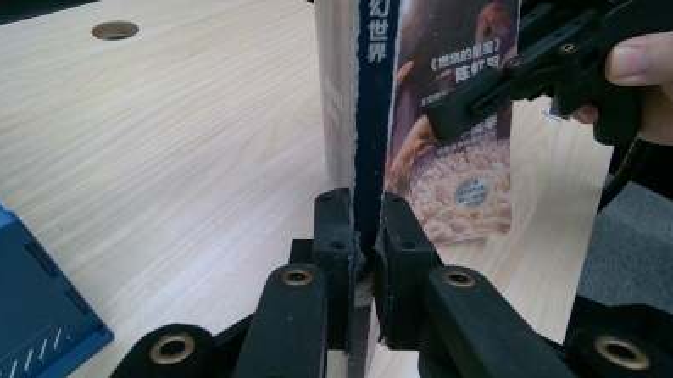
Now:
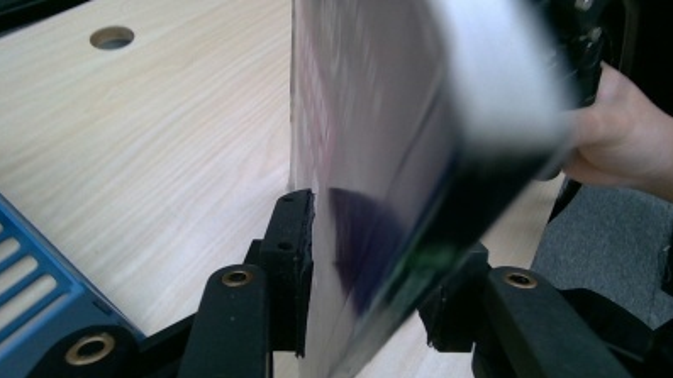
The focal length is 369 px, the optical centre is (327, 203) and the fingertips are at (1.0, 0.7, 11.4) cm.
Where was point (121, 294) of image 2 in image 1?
[84, 275]
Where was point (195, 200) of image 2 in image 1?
[187, 179]
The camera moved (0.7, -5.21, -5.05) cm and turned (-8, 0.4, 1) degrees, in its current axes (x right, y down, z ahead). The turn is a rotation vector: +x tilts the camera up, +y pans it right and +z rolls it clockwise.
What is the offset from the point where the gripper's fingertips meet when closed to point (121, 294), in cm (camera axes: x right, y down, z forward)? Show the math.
In image 1: (84, 275)
Lens distortion: small
With the camera's turn undone = (84, 275) rotated by (8, -0.4, -1) degrees = (86, 227)
Shift in y = 227 - 294 = -67 px
Pixels from centre = 227 - 203 = 24 px
Depth = (focal length · move down - pixels from centre · move ahead) / shift = (369 · (-5.21) - 24 · (-5.05)) / (-67) = (-1922.49 - (-121.2)) / (-67) = -1801.29 / (-67) = 26.9 cm
Right of the camera = (x - centre x) · depth / focal length = (121 - 327) · 26.9 / 369 = -15.0 cm
Down from the camera = (y - centre y) · depth / focal length = (294 - 203) · 26.9 / 369 = 6.6 cm
Offset = (right, down, depth) - fingertips = (-15.0, 6.6, 26.9) - (1.0, 0.7, 11.4) = (-16.0, 5.9, 15.5) cm
If I closed now, would that point be between the fingertips? no
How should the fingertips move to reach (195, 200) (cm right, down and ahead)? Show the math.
In image 1: (187, 179)
Lens distortion: small
With the camera's turn undone = (187, 179) rotated by (8, -0.4, -1) degrees = (181, 129)
Shift in y = 129 - 200 = -71 px
Pixels from centre = 129 - 203 = -74 px
Depth = (focal length · move down - pixels from centre · move ahead) / shift = (369 · (-5.21) - (-74) · (-5.05)) / (-71) = (-1922.49 - 373.7) / (-71) = -2296.19 / (-71) = 32.3 cm
Right of the camera = (x - centre x) · depth / focal length = (195 - 327) · 32.3 / 369 = -11.6 cm
Down from the camera = (y - centre y) · depth / focal length = (200 - 203) · 32.3 / 369 = -0.3 cm
Offset = (right, down, depth) - fingertips = (-11.6, -0.3, 32.3) - (1.0, 0.7, 11.4) = (-12.6, -1.0, 20.9) cm
If I closed now, would that point be between the fingertips? no
